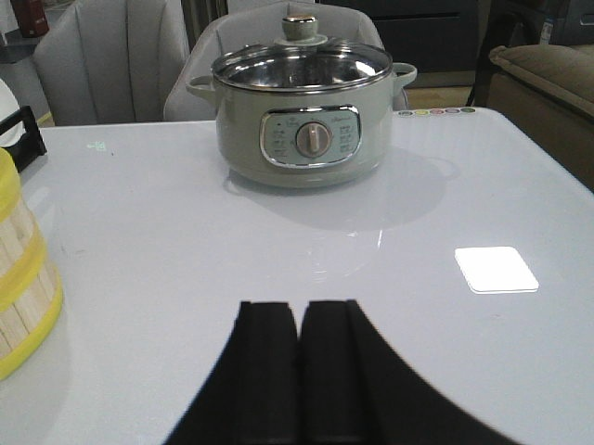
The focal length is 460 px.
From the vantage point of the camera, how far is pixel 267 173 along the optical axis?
1.866ft

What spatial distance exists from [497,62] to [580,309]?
1396mm

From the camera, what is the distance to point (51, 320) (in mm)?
407

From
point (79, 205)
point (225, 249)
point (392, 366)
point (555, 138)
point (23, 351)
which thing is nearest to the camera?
point (392, 366)

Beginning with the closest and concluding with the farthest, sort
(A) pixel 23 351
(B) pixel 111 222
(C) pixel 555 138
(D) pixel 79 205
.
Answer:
1. (A) pixel 23 351
2. (B) pixel 111 222
3. (D) pixel 79 205
4. (C) pixel 555 138

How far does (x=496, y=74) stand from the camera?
63.42 inches

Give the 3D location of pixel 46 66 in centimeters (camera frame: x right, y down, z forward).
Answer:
(-73.0, -43.0, 136.3)

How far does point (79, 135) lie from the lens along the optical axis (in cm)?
80.2

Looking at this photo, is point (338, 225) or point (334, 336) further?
point (338, 225)

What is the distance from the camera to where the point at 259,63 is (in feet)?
1.98

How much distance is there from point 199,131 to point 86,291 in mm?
415

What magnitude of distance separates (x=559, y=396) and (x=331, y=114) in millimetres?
344

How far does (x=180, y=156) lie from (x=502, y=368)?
0.54 m

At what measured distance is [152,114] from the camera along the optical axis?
4.777 ft

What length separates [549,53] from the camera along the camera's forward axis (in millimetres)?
1408

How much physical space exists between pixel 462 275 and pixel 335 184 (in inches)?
8.09

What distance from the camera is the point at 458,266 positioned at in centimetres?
45.9

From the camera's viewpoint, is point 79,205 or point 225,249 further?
point 79,205

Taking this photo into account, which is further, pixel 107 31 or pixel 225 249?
pixel 107 31

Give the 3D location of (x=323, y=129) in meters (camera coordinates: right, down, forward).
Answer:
(0.034, -0.095, 0.526)

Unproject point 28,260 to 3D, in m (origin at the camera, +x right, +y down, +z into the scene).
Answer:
(-0.220, 0.040, 0.382)

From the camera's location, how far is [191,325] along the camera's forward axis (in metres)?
0.41

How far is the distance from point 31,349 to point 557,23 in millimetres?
1818
